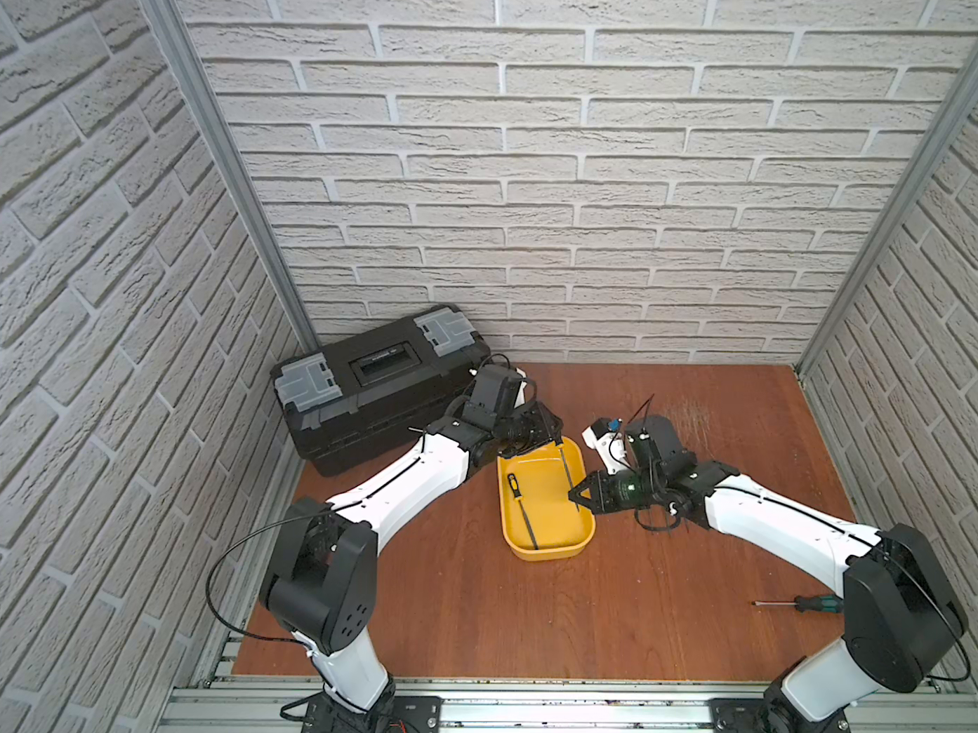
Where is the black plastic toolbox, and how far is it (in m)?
(366, 400), 0.941 m
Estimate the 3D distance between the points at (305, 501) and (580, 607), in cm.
54.3
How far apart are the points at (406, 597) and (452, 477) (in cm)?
38.1
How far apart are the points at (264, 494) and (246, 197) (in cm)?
57.2
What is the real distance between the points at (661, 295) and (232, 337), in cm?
85.8
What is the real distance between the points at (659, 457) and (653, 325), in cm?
58.0
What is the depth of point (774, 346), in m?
1.229
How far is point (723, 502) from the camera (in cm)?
59.8
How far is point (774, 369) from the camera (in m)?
1.239
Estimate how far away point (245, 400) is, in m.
0.958
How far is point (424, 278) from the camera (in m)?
1.092
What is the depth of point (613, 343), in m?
1.226
